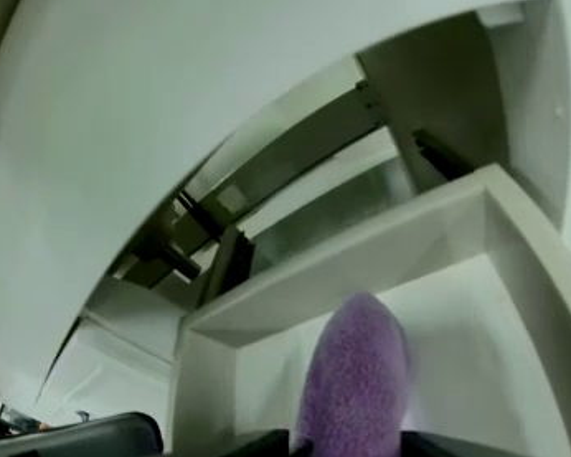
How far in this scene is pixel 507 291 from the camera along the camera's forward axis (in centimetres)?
10.6

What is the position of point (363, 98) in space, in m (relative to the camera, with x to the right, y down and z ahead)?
(0.130, -0.244, 0.443)

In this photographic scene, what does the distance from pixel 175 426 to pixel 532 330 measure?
0.231 metres

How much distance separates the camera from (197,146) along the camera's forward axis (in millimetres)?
86

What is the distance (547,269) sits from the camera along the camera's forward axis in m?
0.062

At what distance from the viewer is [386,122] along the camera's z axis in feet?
1.468

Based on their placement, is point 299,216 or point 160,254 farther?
point 299,216

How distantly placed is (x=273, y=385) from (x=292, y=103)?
0.459 meters

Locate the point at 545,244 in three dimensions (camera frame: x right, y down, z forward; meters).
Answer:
(0.100, -0.002, 0.067)

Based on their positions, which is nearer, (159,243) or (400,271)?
(400,271)

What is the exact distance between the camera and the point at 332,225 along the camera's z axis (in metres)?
0.610

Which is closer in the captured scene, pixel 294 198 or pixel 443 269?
pixel 443 269

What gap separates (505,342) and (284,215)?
552 mm

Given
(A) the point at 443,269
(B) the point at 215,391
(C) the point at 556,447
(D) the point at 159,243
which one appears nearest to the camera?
(C) the point at 556,447

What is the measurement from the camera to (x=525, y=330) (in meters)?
0.086

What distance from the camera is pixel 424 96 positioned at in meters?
0.209

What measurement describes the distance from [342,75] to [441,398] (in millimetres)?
493

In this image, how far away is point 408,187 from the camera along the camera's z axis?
1.750 ft

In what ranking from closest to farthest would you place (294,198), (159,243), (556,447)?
(556,447) → (159,243) → (294,198)

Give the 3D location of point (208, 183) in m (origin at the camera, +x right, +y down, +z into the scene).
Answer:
(-0.162, -0.097, 0.555)

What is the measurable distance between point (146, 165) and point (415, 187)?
1.621ft

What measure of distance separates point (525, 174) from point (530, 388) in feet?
0.381

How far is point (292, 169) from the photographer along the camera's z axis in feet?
1.725
